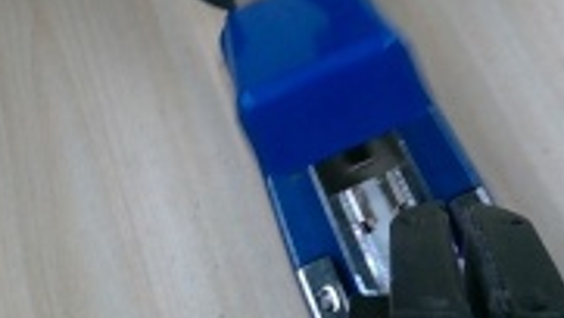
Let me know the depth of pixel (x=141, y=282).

The depth is 20.4 cm.

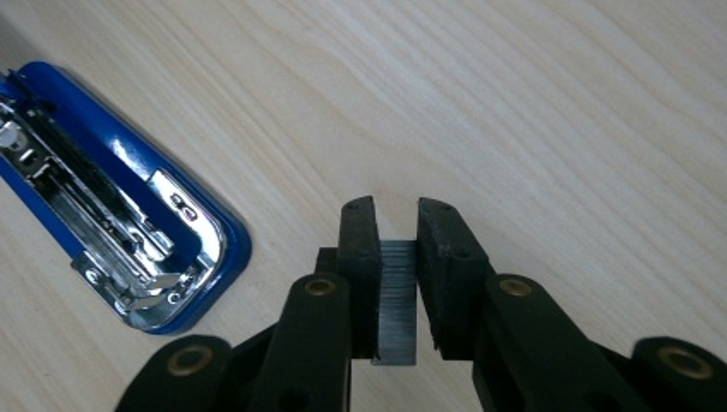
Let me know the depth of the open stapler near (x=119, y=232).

The depth is 14.8 cm.

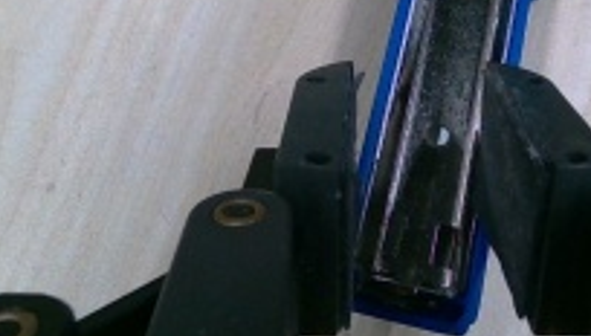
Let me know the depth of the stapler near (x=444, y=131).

The depth is 9.9 cm.

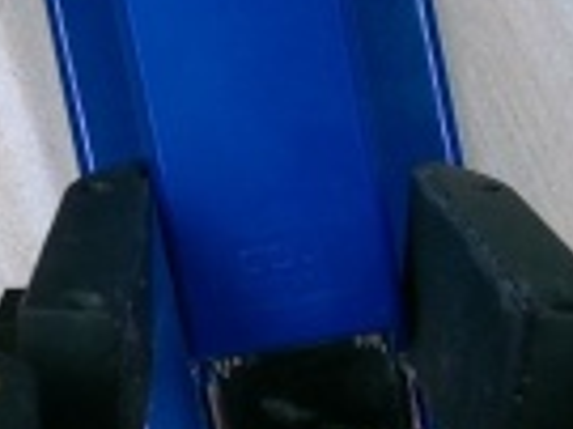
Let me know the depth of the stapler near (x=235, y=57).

The depth is 8.6 cm.

